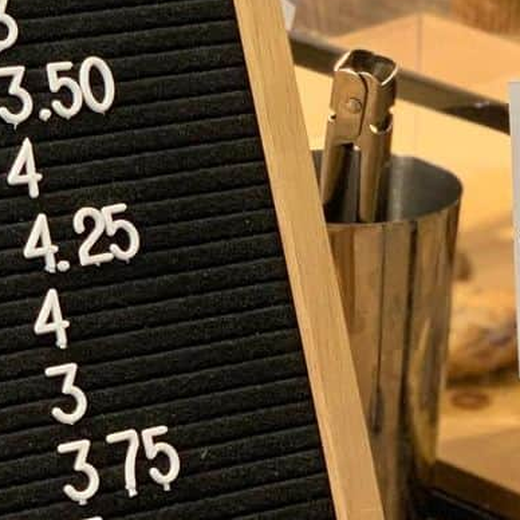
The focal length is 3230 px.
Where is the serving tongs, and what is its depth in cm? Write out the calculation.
Location: (358, 138)
Edges: (350, 223), (367, 50)
Size in the image = √((367 − 350)² + (223 − 50)²) = 174 px
Actual size ≈ 7.0 cm
Distance from the camera = focal length × actual size / size in the image = 3230 × 7.0 / 174 = 129.9 cm
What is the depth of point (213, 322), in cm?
120.1
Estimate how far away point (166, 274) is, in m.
1.197
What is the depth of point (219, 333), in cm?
120.1
